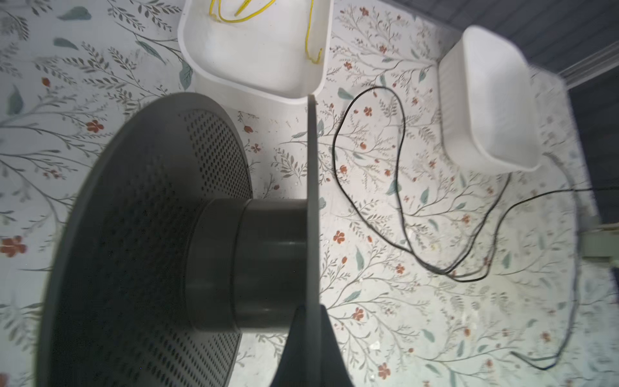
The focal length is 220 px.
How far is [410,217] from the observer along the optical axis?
34.2cm

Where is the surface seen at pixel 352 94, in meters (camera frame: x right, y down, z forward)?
(0.070, -0.153, 0.356)

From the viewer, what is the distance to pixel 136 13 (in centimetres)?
27.6

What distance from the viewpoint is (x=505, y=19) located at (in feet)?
1.616

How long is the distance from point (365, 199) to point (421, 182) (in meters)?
0.114

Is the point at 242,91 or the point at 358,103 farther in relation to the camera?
the point at 358,103

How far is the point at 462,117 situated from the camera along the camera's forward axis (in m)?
0.351

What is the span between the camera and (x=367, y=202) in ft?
1.064

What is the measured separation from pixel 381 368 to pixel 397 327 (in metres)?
0.052

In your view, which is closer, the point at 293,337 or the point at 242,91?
the point at 293,337

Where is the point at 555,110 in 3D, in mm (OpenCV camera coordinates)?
(609, -193, 539)

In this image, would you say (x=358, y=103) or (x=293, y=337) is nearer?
(x=293, y=337)

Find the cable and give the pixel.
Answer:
(450, 274)

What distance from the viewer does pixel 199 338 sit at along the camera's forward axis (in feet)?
0.384

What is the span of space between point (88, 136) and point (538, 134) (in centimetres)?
65.9

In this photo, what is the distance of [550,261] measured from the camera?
421 millimetres

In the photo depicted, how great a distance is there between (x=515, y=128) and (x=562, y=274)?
11.12 inches

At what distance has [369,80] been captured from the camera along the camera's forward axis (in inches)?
14.70
